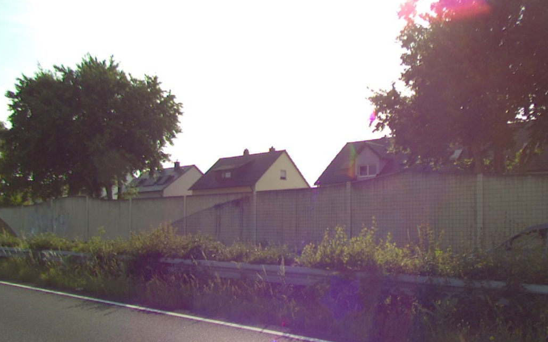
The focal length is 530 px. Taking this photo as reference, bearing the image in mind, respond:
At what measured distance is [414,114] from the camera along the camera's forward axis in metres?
22.8

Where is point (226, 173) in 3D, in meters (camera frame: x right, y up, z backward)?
(-5.51, -0.29, -62.66)

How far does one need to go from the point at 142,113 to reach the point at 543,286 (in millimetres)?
45861

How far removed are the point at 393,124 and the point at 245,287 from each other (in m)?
15.7

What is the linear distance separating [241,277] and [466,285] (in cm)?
424

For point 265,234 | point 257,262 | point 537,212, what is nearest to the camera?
point 257,262

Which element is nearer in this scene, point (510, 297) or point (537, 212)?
point (510, 297)

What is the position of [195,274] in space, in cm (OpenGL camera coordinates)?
(-153, -198, -1034)

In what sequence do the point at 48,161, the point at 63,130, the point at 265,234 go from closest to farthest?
the point at 265,234 → the point at 63,130 → the point at 48,161

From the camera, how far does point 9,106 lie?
46.6 metres

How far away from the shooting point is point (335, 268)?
808 centimetres

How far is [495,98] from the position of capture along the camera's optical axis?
20.8 metres

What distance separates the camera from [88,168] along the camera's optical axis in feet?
145

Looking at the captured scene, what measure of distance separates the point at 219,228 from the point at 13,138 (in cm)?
2817

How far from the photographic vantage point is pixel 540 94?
70.2ft

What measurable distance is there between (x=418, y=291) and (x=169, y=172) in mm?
71138

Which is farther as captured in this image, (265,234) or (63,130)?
(63,130)

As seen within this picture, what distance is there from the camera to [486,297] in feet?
21.1

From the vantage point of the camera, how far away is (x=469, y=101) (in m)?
22.3

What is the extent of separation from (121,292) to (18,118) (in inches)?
1618

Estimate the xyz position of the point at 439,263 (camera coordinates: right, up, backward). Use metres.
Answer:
(2.23, -1.21, -6.95)

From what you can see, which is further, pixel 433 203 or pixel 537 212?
pixel 433 203

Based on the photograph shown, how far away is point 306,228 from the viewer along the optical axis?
24720 mm
